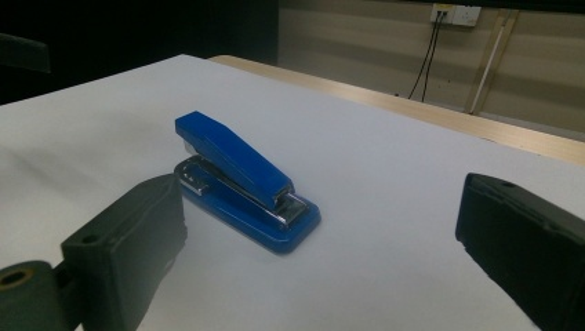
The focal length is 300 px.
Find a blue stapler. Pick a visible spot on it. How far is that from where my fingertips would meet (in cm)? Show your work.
Where the fingertips would meet: pixel (315, 188), depth ≈ 11.2 cm
Blue stapler: pixel (235, 184), depth ≈ 23.2 cm
Ahead = object depth - fingertip depth = 23.2 - 11.2 = 12.0 cm
Right of the fingertips ≈ -5.2 cm
Down from the fingertips ≈ 0.6 cm
Distance = sqrt(ahead^2 + right^2 + down^2) = sqrt(12.0^2 + (-5.2)^2 + 0.6^2) = 13.1 cm
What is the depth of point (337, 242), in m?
0.21
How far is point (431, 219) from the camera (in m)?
0.23
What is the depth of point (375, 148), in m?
0.31
